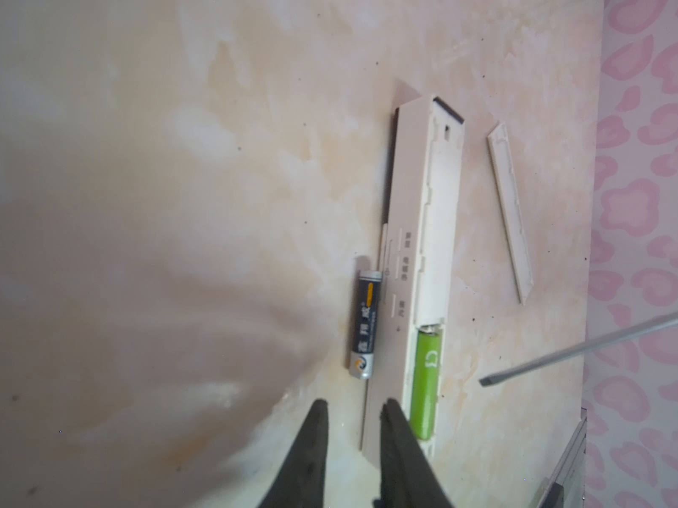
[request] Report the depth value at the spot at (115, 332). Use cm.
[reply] approx. 7.4 cm
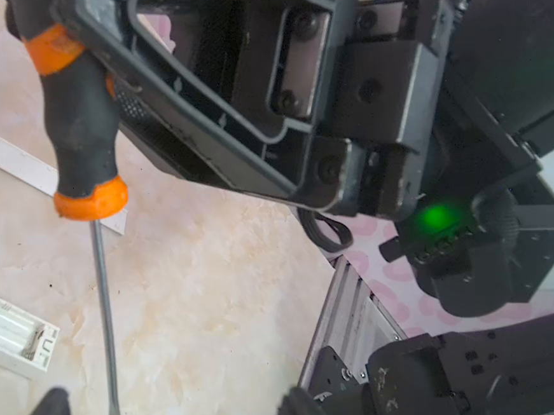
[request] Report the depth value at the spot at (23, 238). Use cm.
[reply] approx. 30.7 cm
